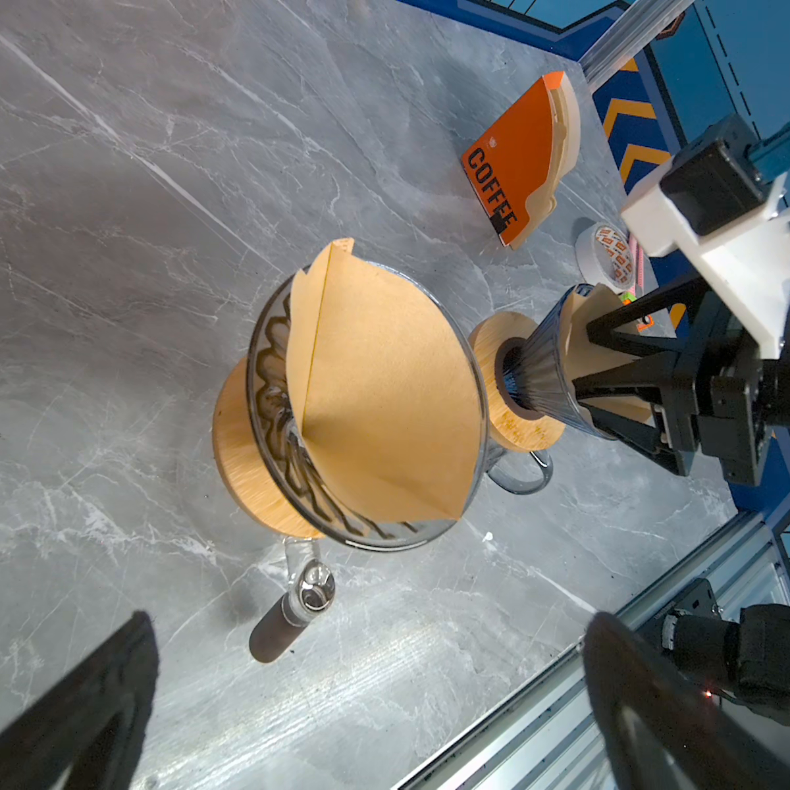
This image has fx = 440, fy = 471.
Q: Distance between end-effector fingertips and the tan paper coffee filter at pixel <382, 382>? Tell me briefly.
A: Around 11.0 cm, I'd say.
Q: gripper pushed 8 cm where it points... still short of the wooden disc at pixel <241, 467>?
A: Yes
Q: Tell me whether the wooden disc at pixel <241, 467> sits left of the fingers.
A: Yes
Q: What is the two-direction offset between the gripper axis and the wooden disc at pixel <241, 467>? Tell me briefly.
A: You'd move 5.8 cm to the left and 3.5 cm down.
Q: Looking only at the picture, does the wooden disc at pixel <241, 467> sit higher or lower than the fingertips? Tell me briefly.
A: The wooden disc at pixel <241, 467> is higher in the picture.
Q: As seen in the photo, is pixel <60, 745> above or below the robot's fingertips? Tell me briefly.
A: In the photo, pixel <60, 745> is below the robot's fingertips.
